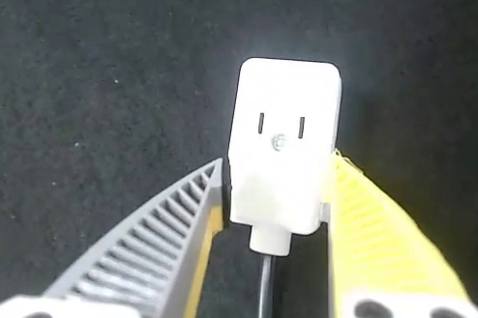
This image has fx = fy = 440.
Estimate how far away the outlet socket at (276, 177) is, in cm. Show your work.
True span ≈ 5.6 cm
Edges: (265, 253), (294, 61)
Apparent span = √((294 - 265)² + (253 - 61)²) = 194 px
Depth = focal length · true span / apparent span = 440 · 5.6 / 194 = 12.7 cm
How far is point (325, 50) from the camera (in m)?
0.160
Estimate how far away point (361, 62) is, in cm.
15.7
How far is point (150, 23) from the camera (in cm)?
17.4
